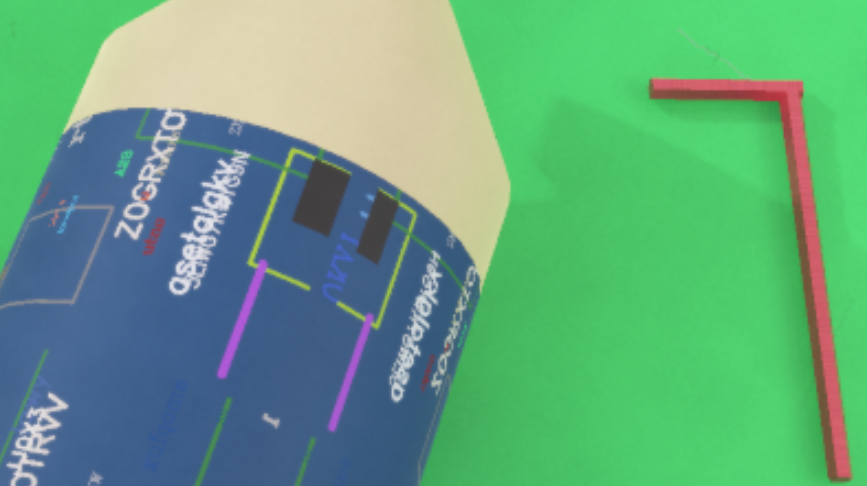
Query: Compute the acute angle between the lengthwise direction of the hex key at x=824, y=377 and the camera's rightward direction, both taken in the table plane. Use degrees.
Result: approx. 88 degrees
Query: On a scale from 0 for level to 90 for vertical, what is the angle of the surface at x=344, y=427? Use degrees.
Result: approx. 42 degrees
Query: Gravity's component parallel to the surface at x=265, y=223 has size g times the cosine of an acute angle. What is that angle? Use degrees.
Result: approx. 86 degrees
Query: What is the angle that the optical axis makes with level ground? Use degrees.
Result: approx. 65 degrees
